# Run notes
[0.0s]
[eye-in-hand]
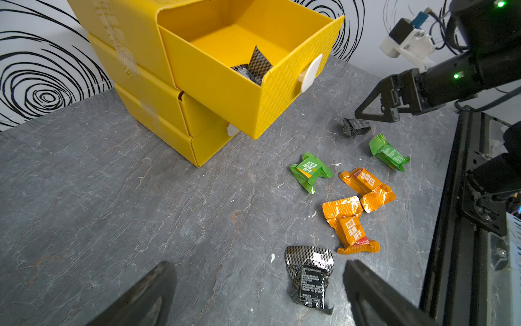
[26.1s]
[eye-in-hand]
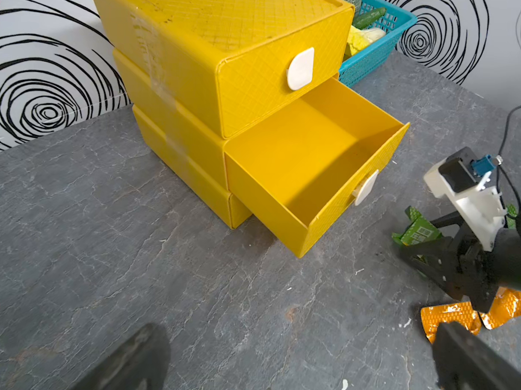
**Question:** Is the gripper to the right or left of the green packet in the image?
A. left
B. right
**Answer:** A

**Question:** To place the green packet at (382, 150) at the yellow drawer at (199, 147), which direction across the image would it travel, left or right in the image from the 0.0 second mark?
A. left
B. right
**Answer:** A

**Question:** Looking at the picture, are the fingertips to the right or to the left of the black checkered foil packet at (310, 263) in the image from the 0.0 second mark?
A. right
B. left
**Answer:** B

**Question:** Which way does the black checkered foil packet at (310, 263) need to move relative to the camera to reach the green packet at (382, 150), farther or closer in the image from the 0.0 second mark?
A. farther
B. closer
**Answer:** A

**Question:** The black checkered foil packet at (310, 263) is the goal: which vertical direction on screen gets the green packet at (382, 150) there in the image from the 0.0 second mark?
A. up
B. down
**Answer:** B

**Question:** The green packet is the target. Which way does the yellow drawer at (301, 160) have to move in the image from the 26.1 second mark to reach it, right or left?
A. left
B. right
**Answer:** B

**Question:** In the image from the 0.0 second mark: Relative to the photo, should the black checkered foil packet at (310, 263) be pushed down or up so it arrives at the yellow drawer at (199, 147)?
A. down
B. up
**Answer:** B

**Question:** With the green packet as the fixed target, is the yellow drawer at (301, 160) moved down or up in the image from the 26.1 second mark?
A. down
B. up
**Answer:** A

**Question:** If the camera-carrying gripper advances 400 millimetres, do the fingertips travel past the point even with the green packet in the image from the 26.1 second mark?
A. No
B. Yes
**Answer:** B

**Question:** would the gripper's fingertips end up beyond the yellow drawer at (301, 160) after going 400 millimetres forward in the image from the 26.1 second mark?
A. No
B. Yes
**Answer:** B

